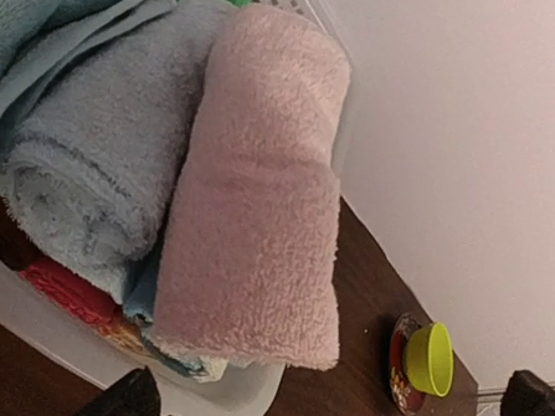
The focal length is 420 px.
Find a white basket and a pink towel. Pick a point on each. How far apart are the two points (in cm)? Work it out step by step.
White basket: pixel (226, 406), depth ≈ 17.6 cm
Pink towel: pixel (246, 292), depth ≈ 12.4 cm
Difference across the image ≈ 7.6 cm
Depth difference = 17.6 - 12.4 = 5.2 cm
Total distance = √(difference across the image² + depth difference²) = √(7.6² + 5.2²) = 9.2 cm
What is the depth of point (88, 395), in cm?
20.7
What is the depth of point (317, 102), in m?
0.178
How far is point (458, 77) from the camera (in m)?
0.405
